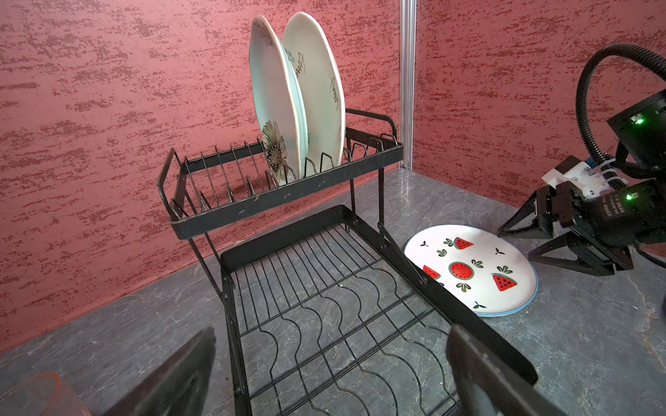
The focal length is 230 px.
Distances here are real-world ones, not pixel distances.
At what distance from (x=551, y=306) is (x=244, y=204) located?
0.456 m

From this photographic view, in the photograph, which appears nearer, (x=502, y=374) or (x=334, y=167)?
(x=502, y=374)

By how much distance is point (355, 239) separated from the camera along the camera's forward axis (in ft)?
1.680

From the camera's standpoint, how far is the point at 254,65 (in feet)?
1.078

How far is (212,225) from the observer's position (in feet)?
0.712

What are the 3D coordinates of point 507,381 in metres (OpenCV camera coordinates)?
(0.049, 0.045, 0.065)

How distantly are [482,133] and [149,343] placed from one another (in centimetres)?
85.3

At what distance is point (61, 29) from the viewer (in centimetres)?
35.2

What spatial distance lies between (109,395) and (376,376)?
0.386 m

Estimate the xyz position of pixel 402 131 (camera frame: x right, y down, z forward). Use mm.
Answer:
(250, -245, 818)

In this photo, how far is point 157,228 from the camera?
0.519 m

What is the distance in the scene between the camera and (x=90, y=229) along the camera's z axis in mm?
457

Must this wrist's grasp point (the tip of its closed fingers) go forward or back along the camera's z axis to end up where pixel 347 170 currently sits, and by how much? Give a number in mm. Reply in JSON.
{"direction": "forward", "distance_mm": 169}

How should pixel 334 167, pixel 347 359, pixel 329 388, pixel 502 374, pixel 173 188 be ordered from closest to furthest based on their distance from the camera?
pixel 502 374 < pixel 334 167 < pixel 329 388 < pixel 347 359 < pixel 173 188

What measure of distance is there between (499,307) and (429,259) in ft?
0.417

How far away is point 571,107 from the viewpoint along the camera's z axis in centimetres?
47.1

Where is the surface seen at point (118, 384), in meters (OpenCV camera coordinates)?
(-0.317, 0.249, 0.350)

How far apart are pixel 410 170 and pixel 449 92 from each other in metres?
0.279

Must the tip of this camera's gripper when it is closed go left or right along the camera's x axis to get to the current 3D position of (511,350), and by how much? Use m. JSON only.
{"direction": "right", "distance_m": 0.198}

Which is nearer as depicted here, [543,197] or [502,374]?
[502,374]

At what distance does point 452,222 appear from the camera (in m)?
0.545

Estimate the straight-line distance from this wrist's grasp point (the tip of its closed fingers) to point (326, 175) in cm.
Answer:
18.0

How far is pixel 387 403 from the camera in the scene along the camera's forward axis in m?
0.277

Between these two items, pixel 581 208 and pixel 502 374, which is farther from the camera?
pixel 581 208

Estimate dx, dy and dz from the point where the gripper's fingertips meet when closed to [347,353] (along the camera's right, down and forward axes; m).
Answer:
(0.024, 0.136, 0.226)

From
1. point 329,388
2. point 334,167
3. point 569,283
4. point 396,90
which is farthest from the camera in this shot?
point 396,90

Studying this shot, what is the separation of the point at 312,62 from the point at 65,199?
1.637 ft
